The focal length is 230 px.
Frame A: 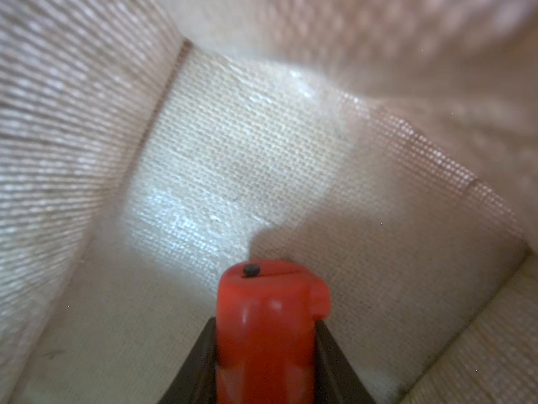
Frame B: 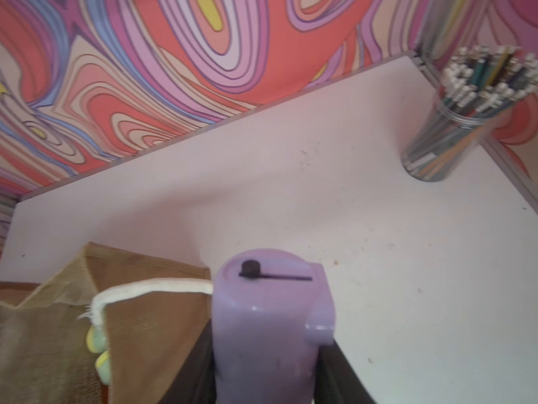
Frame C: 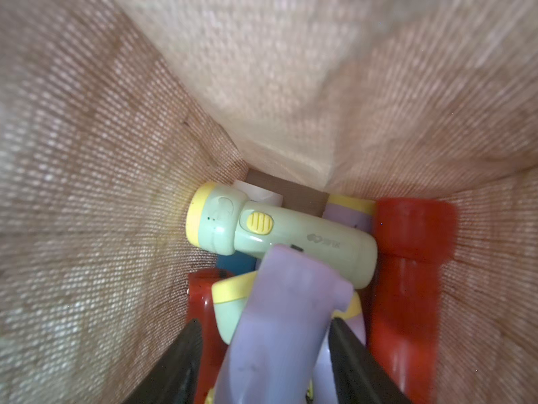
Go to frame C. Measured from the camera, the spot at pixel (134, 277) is 114 millimetres away.
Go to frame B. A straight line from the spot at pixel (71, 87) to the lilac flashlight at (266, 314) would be 626 millimetres long.
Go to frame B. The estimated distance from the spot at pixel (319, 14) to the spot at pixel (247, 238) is 444 millimetres.
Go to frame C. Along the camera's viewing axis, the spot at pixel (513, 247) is 98 millimetres out.
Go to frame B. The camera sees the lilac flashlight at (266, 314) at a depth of 70 millimetres.
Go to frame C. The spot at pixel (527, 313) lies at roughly 92 millimetres from the camera.
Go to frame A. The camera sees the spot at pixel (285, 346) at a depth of 70 millimetres.
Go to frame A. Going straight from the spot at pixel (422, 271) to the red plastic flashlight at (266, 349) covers 74 millimetres.
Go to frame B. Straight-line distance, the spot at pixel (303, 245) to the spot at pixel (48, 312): 392 millimetres.
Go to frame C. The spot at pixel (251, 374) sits 83 millimetres from the camera.
